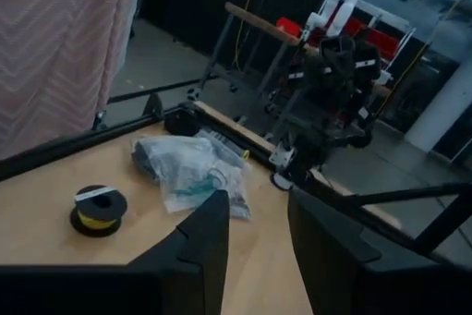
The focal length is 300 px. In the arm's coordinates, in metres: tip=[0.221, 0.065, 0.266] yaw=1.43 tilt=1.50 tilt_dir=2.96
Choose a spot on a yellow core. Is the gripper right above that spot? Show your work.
Yellow core: at (98, 224)
Spot straight below the gripper: below the picture
Gap right in the picture ≈ -0.083 m
Gap up in the picture ≈ 0.218 m
Picture right, in the arm's axes = (cos(yaw), sin(yaw)) = (cos(1.43), sin(1.43)) = (0.140, 0.990)
Picture up, in the arm's axes = (-sin(yaw), cos(yaw)) = (-0.990, 0.140)
Move = gap right × picture right + gap up × picture up = -0.083 × (0.140, 0.990) + 0.218 × (-0.990, 0.140) = (-0.227, -0.052) m
New position = tip + move = (0.221, 0.065) + (-0.227, -0.052) = (-0.006, 0.013) m
Distance to move = √((-0.227)² + (-0.052)²) = 0.233 m
Lined up (within 0.02 m)? 0.233 ≥ 0.02, so no
